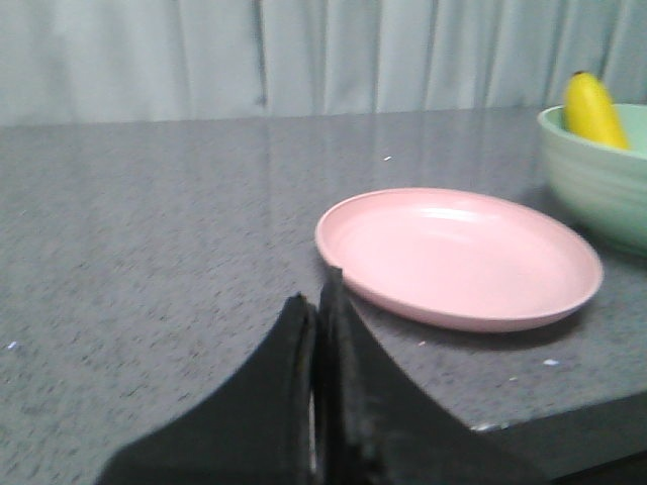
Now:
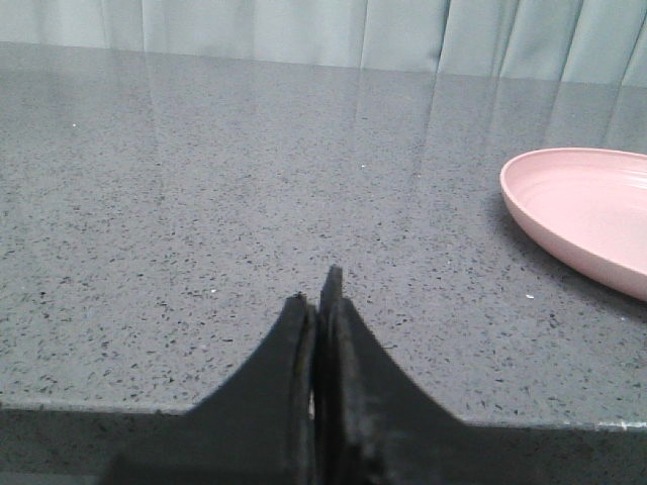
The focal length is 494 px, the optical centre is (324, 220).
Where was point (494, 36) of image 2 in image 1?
[312, 79]
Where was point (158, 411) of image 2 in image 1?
out of view
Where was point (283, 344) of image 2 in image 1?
on the gripper
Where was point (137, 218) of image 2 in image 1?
out of view
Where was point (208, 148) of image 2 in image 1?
[33, 240]
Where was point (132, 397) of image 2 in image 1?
out of view
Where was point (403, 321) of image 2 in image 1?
hidden
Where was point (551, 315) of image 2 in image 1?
hidden
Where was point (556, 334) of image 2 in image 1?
hidden
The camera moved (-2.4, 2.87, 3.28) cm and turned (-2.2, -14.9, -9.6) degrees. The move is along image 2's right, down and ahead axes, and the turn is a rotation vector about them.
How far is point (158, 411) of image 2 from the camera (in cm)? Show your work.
Match in image 1: out of view, so can't triangulate
Estimated depth ≈ 17.5 cm
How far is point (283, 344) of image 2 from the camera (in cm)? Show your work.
Match in image 1: it moves with the camera, so can't triangulate
Estimated depth ≈ 9.4 cm
